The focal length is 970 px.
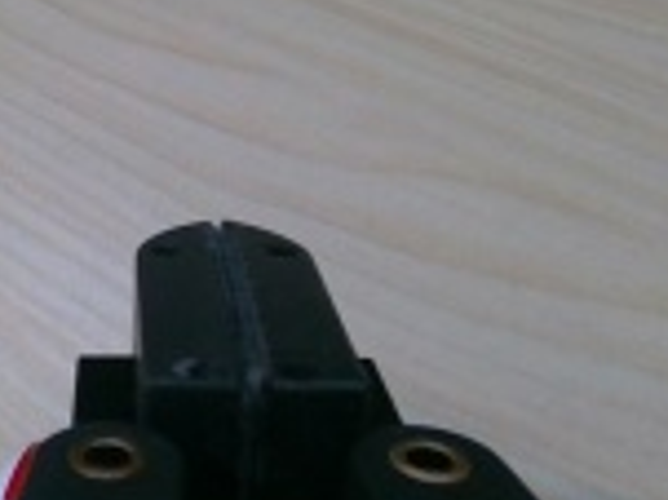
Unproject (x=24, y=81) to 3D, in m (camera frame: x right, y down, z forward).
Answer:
(-0.077, -0.042, 0.231)

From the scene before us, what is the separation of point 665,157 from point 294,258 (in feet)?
0.460

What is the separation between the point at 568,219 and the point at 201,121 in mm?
82

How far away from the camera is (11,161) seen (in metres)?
0.216

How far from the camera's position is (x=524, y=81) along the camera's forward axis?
236 millimetres

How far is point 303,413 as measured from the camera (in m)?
0.079

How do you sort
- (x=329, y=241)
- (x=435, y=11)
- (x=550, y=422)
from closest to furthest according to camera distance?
(x=550, y=422), (x=329, y=241), (x=435, y=11)

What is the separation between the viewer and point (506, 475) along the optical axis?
0.074 metres

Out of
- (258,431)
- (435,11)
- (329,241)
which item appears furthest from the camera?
(435,11)

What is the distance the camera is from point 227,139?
22.2 cm

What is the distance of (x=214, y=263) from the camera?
103 millimetres

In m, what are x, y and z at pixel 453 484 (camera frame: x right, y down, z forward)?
(0.008, 0.017, 0.072)

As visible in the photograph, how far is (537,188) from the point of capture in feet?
0.711

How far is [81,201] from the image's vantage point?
21.0 centimetres

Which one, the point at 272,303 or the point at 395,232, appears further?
the point at 395,232

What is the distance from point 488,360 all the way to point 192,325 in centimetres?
11.3

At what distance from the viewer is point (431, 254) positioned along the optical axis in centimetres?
20.5

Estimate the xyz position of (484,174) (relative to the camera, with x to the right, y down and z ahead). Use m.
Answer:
(0.031, -0.016, 0.218)

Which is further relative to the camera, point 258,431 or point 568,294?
point 568,294

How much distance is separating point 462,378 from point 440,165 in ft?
0.171

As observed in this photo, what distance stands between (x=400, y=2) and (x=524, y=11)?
30 millimetres

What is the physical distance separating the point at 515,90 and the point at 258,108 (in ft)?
0.191
